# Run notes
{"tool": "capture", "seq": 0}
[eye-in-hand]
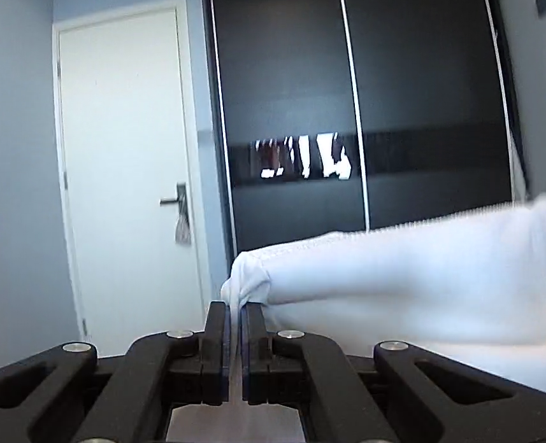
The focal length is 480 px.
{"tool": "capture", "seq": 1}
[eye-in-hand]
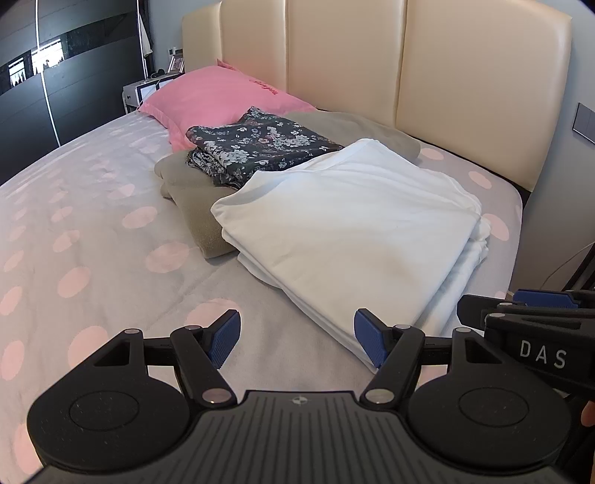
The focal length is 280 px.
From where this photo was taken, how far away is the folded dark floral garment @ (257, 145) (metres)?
It's roughly 0.5 m from the lens.

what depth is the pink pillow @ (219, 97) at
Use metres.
It's about 0.7 m away.

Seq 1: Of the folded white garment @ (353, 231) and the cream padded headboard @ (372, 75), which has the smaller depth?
The folded white garment is in front.

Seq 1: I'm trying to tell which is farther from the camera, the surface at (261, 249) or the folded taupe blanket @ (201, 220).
The folded taupe blanket @ (201, 220) is further away.

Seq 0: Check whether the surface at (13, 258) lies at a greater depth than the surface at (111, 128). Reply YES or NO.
NO

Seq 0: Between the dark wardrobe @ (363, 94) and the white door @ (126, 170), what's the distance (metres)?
Looks like 1.4 m.

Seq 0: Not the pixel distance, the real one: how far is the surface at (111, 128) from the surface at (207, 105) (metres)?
Approximately 0.6 m.

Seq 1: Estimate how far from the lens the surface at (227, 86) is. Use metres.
About 0.8 m from the camera.

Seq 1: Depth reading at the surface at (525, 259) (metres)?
It's roughly 0.8 m from the lens.

